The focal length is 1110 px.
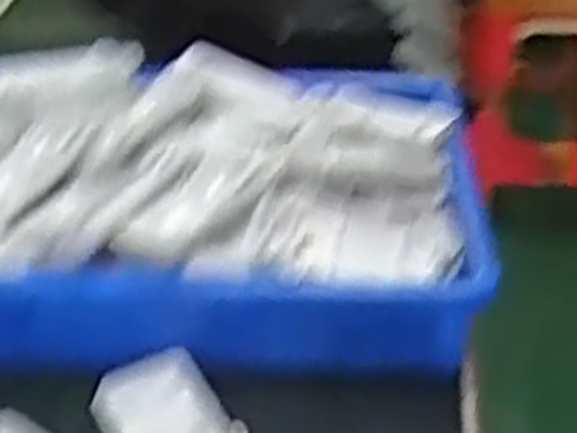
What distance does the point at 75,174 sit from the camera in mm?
614

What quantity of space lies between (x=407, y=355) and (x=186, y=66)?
26.5 centimetres

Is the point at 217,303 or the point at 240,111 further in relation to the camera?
the point at 240,111

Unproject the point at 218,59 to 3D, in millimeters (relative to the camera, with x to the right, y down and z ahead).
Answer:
(-46, -103, 729)

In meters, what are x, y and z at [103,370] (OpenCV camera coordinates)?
(-0.093, 0.078, 0.566)

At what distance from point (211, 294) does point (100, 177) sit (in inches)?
4.37

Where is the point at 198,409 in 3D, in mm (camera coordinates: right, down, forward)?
(-42, 91, 530)

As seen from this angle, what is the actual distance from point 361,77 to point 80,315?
272 mm

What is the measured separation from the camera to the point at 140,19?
0.90m

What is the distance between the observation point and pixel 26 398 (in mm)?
542

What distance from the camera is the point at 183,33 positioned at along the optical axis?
2.916 ft

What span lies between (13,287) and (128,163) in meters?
0.11

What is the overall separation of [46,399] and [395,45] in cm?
47.1

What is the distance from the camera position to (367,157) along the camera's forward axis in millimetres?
621

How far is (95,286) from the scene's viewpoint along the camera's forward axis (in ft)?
1.80

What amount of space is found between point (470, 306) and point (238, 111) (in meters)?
0.21

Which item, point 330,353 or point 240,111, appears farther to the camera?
point 240,111

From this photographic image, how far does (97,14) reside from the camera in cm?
90.3

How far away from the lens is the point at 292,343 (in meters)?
0.56

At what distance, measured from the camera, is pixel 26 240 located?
56.2 centimetres
